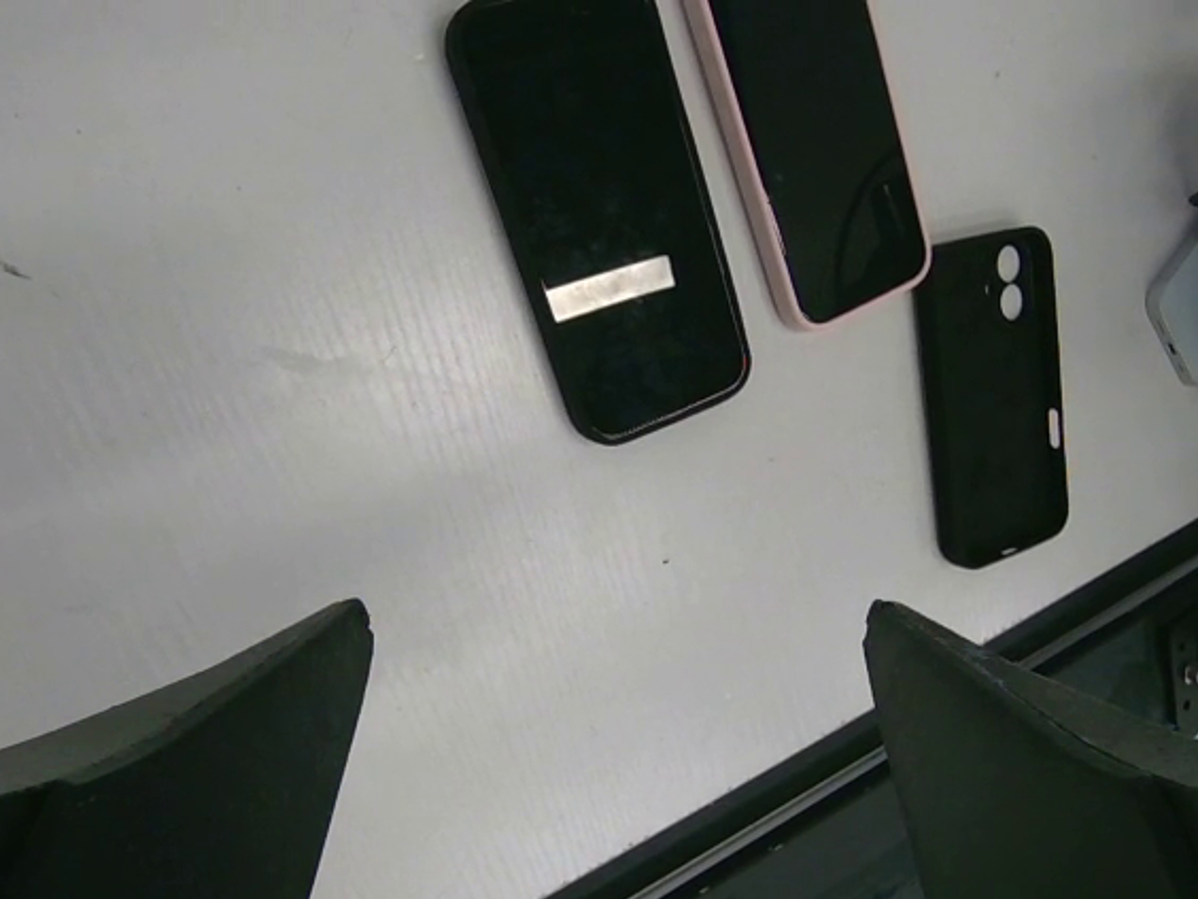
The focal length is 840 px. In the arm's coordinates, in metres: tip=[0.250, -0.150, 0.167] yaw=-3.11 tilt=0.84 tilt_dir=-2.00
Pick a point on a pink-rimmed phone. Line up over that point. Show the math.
Pink-rimmed phone: pixel (797, 79)
Where the gripper would land: (419, 510)
Offset right in the picture ≈ 0.142 m
Offset up in the picture ≈ 0.157 m
Picture right, in the arm's axes = (cos(yaw), sin(yaw)) = (cos(-3.11), sin(-3.11)) = (-1.000, -0.032)
Picture up, in the arm's axes = (-sin(yaw), cos(yaw)) = (0.032, -1.000)
Move = offset right × picture right + offset up × picture up = 0.142 × (-1.000, -0.032) + 0.157 × (0.032, -1.000) = (-0.137, -0.162) m
New position = tip + move = (0.250, -0.150) + (-0.137, -0.162) = (0.113, -0.312) m
Length of the move = √((-0.137)² + (-0.162)²) = 0.212 m
Lined up already (within 0.02 m)? 0.212 ≥ 0.02, so no
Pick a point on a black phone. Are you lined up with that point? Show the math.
Black phone: pixel (566, 83)
Where the gripper would land: (419, 510)
Offset right in the picture ≈ 0.051 m
Offset up in the picture ≈ 0.142 m
Picture right, in the arm's axes = (cos(yaw), sin(yaw)) = (cos(-3.11), sin(-3.11)) = (-1.000, -0.032)
Picture up, in the arm's axes = (-sin(yaw), cos(yaw)) = (0.032, -1.000)
Move = offset right × picture right + offset up × picture up = 0.051 × (-1.000, -0.032) + 0.142 × (0.032, -1.000) = (-0.046, -0.144) m
New position = tip + move = (0.250, -0.150) + (-0.046, -0.144) = (0.204, -0.294) m
Length of the move = √((-0.046)² + (-0.144)²) = 0.151 m
Lined up (within 0.02 m)? 0.151 ≥ 0.02, so no
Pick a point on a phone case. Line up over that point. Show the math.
Phone case: pixel (990, 360)
Where the gripper would land: (419, 510)
Offset right in the picture ≈ 0.264 m
Offset up in the picture ≈ 0.057 m
Picture right, in the arm's axes = (cos(yaw), sin(yaw)) = (cos(-3.11), sin(-3.11)) = (-1.000, -0.032)
Picture up, in the arm's axes = (-sin(yaw), cos(yaw)) = (0.032, -1.000)
Move = offset right × picture right + offset up × picture up = 0.264 × (-1.000, -0.032) + 0.057 × (0.032, -1.000) = (-0.262, -0.065) m
New position = tip + move = (0.250, -0.150) + (-0.262, -0.065) = (-0.012, -0.215) m
Length of the move = √((-0.262)² + (-0.065)²) = 0.270 m
Lined up already (within 0.02 m)? 0.270 ≥ 0.02, so no
